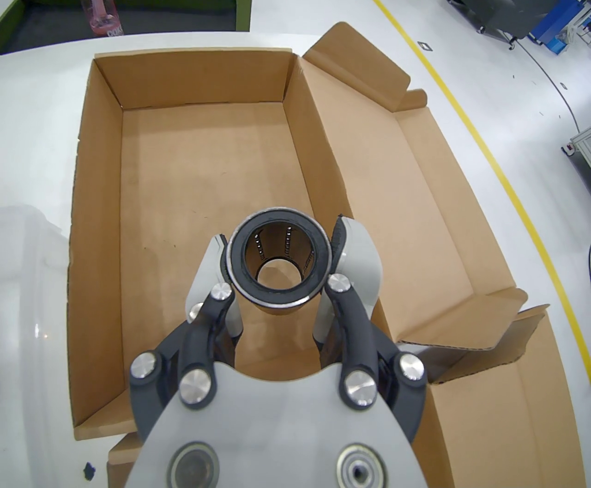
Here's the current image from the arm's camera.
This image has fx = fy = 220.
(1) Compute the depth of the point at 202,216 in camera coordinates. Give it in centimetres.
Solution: It's roughly 23.5 cm from the lens.
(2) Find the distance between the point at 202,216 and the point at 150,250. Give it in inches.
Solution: Estimated: 2.3 in.
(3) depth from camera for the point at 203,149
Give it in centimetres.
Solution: It's 26.0 cm away.
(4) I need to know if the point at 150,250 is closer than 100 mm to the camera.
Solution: no
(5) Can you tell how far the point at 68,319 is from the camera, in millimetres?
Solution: 132 mm or so.
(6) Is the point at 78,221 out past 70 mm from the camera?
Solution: yes
